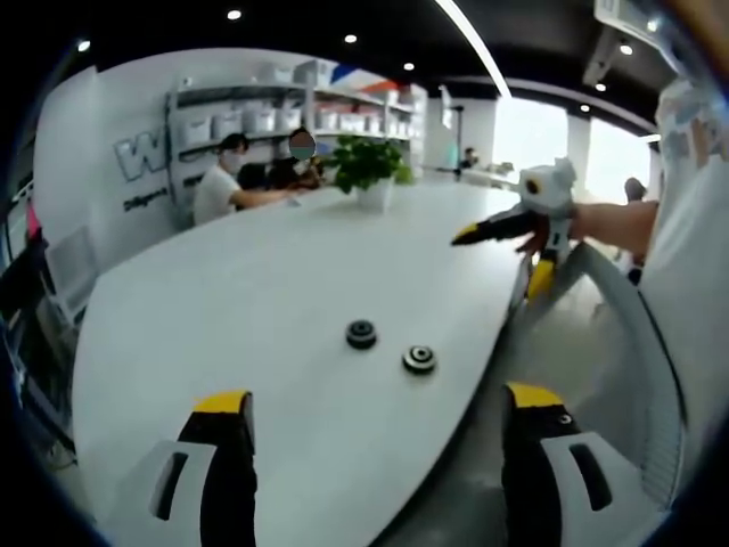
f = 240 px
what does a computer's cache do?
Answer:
It keeps frequently used data in fast storage so it can be fetched more quickly.
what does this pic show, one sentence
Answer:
A gripper's view of a white table with two small round parts on it, people seated at the far side and a second gripper-like device held on the right.
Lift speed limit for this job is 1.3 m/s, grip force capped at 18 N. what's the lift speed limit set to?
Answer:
1.3 m/s
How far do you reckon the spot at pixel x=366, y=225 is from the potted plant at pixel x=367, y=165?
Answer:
~9.8 inches.
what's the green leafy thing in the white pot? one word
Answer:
Plant
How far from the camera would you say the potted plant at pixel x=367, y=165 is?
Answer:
~32.6 inches.
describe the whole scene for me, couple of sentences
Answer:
A wide fisheye view looks over a large white table in a bright office or workshop, with two small round dark parts on it and black and yellow gripper fingers at the bottom edge. Two people sit on the far left side near shelves of bins, and on the right an arm holds another gripper-like device over the table.
